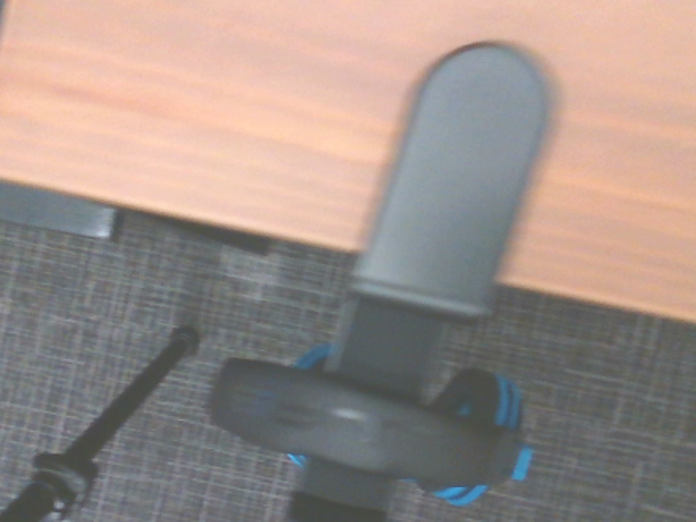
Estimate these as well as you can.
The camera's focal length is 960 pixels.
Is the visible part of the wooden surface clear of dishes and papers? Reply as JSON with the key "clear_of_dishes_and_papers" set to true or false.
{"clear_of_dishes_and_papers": true}
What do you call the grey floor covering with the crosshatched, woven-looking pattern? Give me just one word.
Carpet
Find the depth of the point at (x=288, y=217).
The picture puts the point at (x=288, y=217) at a depth of 25.8 cm.
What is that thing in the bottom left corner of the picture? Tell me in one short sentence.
It is a thin black rod with a knobbly joint.
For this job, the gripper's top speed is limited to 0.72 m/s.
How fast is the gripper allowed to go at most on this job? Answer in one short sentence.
The gripper may go no faster than 0.72 m/s.
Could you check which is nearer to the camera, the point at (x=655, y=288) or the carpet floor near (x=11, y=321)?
In the comparison between the point at (x=655, y=288) and the carpet floor near (x=11, y=321), the closer to the camera is the point at (x=655, y=288).
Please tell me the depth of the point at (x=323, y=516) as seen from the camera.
Relative to the camera, the point at (x=323, y=516) sits at a depth of 35.0 cm.
